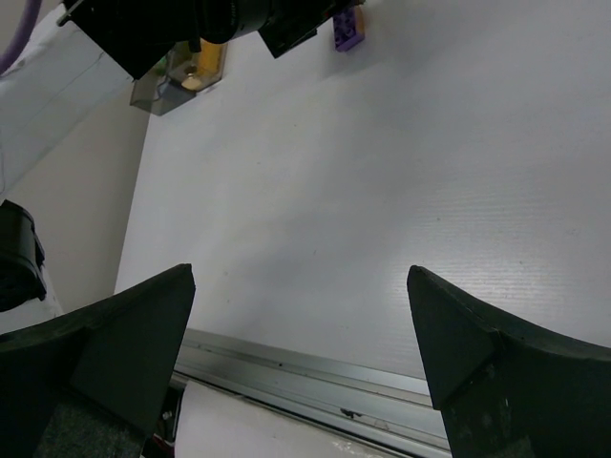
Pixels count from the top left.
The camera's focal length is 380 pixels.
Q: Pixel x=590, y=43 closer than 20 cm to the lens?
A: nope
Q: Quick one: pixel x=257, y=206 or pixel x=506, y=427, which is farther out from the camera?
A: pixel x=257, y=206
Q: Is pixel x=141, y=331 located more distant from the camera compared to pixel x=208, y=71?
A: nope
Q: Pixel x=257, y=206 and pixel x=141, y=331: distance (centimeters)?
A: around 40.6 cm
